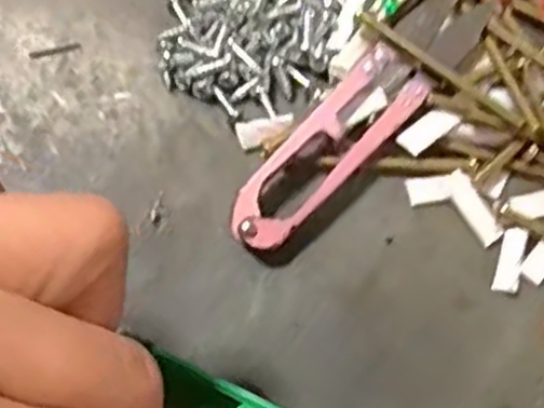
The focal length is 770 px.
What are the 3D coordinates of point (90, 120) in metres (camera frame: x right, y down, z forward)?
(-0.053, -0.024, 0.229)

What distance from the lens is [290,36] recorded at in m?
0.23

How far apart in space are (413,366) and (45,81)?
0.13 meters

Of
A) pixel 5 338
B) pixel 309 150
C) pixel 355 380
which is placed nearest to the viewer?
pixel 5 338

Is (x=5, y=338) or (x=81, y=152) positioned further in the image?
(x=81, y=152)

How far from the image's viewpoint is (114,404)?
0.13 meters

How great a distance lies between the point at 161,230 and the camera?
0.22 m

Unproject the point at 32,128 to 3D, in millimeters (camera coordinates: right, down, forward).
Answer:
(-69, -22, 228)

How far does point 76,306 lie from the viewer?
0.474 ft

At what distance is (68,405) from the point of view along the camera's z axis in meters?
0.13

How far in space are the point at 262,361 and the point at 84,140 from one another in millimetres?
82

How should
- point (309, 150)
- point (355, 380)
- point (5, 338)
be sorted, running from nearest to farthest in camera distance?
1. point (5, 338)
2. point (355, 380)
3. point (309, 150)

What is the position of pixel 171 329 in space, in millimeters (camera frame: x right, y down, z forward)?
(-27, 34, 209)

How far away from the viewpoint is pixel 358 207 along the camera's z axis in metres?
0.22

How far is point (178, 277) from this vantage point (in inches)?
8.44

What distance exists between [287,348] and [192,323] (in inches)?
1.05

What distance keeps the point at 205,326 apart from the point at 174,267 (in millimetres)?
19

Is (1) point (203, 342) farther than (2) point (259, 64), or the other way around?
(2) point (259, 64)

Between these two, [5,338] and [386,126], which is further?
[386,126]

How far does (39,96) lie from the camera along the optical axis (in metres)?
0.23

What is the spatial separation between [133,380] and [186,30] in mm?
124

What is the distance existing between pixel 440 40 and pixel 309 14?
0.131 feet

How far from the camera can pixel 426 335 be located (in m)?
0.21
